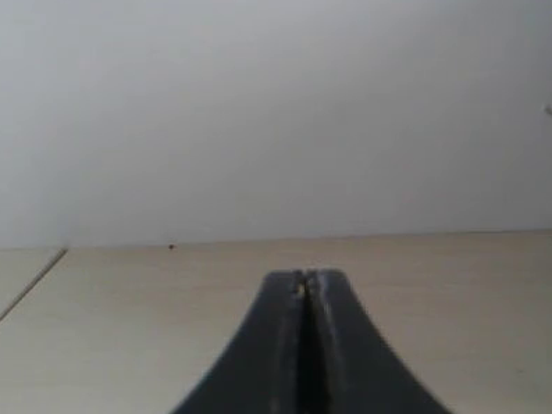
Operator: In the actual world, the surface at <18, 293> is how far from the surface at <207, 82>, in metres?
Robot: 0.280m
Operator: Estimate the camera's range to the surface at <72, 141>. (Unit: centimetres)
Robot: 72.2cm
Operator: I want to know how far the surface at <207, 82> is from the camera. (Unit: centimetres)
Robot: 67.2cm
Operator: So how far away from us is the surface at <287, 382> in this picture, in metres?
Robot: 0.084m
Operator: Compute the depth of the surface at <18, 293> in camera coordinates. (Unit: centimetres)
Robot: 70.1cm
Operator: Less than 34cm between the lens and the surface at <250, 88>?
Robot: no
